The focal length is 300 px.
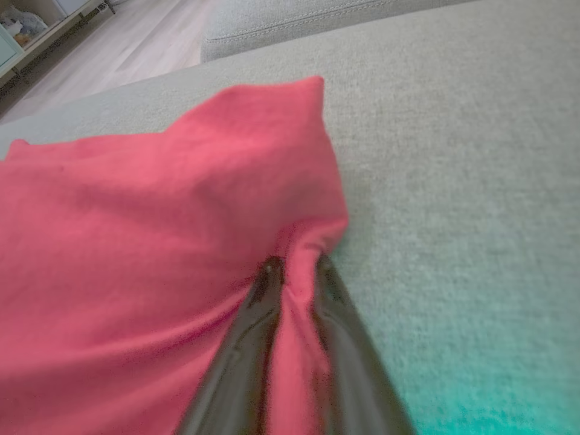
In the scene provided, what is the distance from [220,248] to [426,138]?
92mm

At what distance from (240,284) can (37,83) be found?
8.056ft

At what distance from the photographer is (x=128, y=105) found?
243 millimetres

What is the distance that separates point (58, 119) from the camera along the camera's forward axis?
10.97 inches

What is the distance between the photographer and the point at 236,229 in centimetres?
9.2

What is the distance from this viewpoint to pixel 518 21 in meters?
0.172

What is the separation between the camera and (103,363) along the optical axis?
0.081 m

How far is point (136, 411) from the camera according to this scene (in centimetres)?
7.6

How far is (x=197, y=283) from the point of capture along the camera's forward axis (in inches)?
3.55

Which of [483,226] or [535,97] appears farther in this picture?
[535,97]

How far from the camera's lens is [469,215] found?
0.096 m

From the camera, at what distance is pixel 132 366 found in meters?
0.083

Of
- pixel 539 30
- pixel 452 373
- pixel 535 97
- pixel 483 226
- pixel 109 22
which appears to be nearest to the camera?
pixel 452 373

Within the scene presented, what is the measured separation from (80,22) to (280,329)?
3351 millimetres

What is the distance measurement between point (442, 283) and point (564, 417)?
0.040 meters

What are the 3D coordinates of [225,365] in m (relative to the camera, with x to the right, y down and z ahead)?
(-0.015, 0.035, 0.068)

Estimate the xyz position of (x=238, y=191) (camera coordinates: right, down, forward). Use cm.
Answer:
(-1.5, -0.7, 8.9)

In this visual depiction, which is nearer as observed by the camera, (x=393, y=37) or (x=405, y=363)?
(x=405, y=363)

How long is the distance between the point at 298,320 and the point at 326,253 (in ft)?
0.082

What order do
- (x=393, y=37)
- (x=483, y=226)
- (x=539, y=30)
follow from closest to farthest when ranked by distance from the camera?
(x=483, y=226) → (x=539, y=30) → (x=393, y=37)

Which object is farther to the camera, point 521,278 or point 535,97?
point 535,97

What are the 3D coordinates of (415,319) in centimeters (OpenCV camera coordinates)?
(3.5, 2.9, 8.1)
